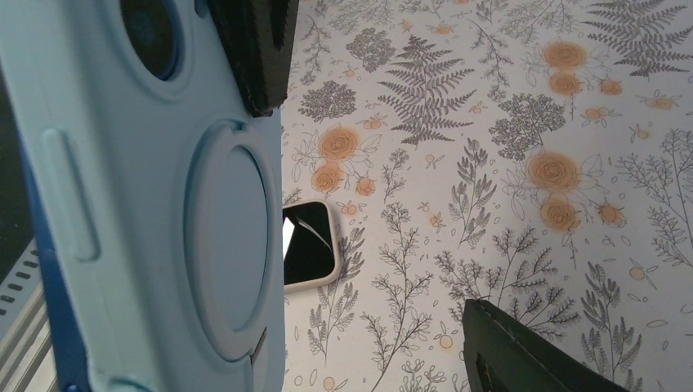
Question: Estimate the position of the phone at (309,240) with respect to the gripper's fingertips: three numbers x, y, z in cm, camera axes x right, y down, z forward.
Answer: (-3.4, 0.1, 19.8)

